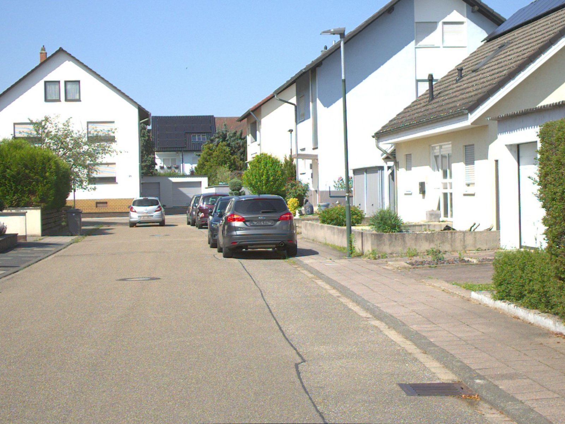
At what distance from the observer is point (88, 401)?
902 centimetres

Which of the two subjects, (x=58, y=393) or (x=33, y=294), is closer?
(x=58, y=393)

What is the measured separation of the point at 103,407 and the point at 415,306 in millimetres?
7603

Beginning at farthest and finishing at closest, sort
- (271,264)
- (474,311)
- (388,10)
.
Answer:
1. (388,10)
2. (271,264)
3. (474,311)

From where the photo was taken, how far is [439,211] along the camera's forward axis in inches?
1343

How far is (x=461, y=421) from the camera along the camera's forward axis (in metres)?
8.23

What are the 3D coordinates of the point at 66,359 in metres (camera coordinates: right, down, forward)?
(-2.01, 1.36, 11.31)

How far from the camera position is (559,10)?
34.0m

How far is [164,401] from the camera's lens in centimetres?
886

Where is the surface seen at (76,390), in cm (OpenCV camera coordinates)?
(-160, 138, 938)

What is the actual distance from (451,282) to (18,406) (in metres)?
10.8

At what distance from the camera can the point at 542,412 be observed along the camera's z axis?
8.18 metres

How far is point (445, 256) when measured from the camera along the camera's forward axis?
23.6 meters

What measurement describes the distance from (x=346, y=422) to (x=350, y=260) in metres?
17.7

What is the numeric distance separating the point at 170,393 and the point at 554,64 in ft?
71.0

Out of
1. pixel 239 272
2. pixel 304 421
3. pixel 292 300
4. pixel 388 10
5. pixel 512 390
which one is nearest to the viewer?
pixel 304 421

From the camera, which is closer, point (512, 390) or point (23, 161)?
point (512, 390)

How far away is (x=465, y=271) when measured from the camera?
69.6 feet

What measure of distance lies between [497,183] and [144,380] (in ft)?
68.7

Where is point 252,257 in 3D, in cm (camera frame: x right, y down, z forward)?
(-70, 107, 2830)

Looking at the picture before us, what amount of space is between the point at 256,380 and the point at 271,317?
4.91m

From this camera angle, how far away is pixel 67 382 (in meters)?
9.82

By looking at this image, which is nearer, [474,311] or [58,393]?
[58,393]
